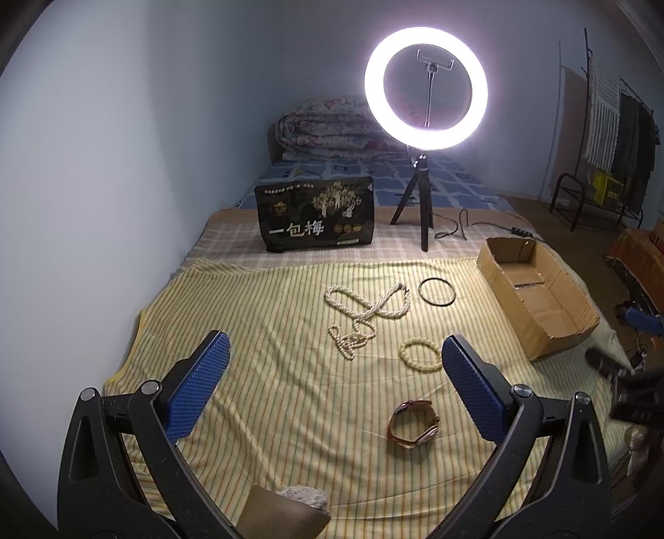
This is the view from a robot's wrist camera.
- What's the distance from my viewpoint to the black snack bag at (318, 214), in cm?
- 51.2 centimeters
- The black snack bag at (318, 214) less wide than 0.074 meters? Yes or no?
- no
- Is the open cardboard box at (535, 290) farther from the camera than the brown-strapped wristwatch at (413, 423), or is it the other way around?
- the open cardboard box
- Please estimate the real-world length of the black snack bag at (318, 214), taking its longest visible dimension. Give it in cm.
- 23.7 centimeters
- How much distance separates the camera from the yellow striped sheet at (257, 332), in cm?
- 36.5 centimeters
